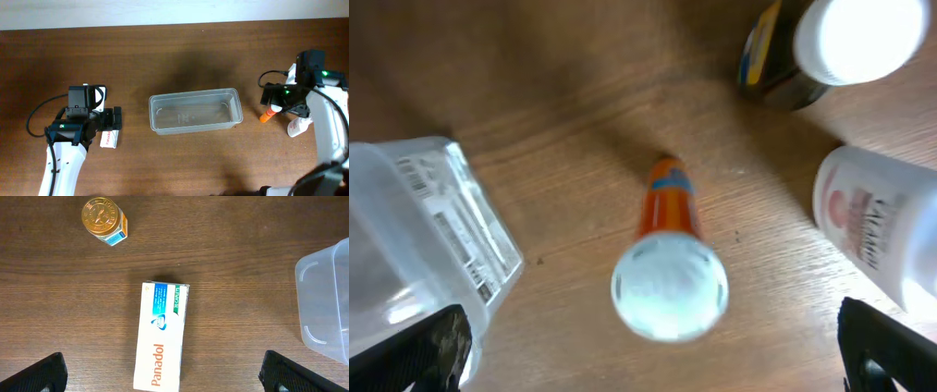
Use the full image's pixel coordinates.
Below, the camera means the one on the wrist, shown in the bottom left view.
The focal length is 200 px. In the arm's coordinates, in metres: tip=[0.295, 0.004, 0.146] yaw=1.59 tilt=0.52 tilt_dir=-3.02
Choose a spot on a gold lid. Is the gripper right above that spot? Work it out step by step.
Gold lid: at (104, 219)
Where the gripper would land: (171, 329)
Offset right in the picture ≈ -0.069 m
Offset up in the picture ≈ 0.114 m
Picture right, in the arm's axes = (cos(yaw), sin(yaw)) = (cos(1.59), sin(1.59)) = (-0.019, 1.000)
Picture up, in the arm's axes = (-sin(yaw), cos(yaw)) = (-1.000, -0.019)
Move = offset right · picture right + offset up · picture up = -0.069 · (-0.019, 1.000) + 0.114 · (-1.000, -0.019) = (-0.113, -0.071) m
Target = tip + move = (0.295, 0.004) + (-0.113, -0.071) = (0.182, -0.067) m
Distance to move = √((-0.113)² + (-0.071)²) = 0.133 m
Lined up (within 0.02 m)? 0.133 ≥ 0.02, so no
